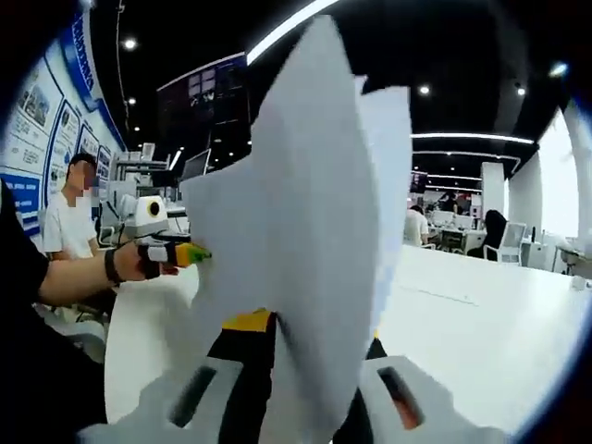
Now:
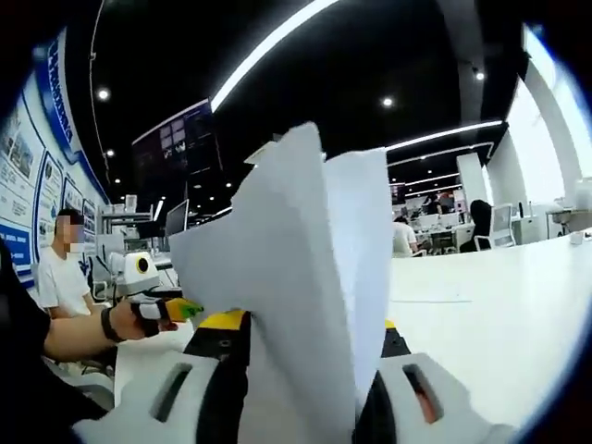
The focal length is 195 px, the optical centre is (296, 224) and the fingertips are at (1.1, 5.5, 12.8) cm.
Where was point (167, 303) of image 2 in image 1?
[177, 248]
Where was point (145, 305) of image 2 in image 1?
[154, 248]
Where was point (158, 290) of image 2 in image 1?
[166, 235]
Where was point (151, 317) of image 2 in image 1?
[158, 260]
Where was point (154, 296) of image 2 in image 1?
[162, 239]
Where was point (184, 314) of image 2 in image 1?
[190, 259]
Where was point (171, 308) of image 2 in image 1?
[180, 252]
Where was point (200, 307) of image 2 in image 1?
[207, 253]
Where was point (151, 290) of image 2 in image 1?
[159, 234]
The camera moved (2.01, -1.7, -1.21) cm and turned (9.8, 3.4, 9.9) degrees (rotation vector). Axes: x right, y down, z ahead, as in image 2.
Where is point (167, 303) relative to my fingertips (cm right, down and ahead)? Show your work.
In image 1: (177, 248)
Lens distortion: too large to triangulate
Depth by eye ≈ 19.8 cm
Right of the camera ≈ -16.7 cm
Down from the camera ≈ 10.4 cm
Offset = (right, down, depth) - fingertips = (-16.7, 10.4, 19.8) - (1.1, 5.5, 12.8) = (-17.8, 4.9, 7.0) cm
Between the fingers? no
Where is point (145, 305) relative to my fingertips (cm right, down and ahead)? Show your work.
In image 1: (154, 248)
Lens distortion: too large to triangulate
Depth by eye ≈ 18.8 cm
Right of the camera ≈ -20.4 cm
Down from the camera ≈ 11.1 cm
Offset = (right, down, depth) - fingertips = (-20.4, 11.1, 18.8) - (1.1, 5.5, 12.8) = (-21.5, 5.6, 6.0) cm
Between the fingers? no
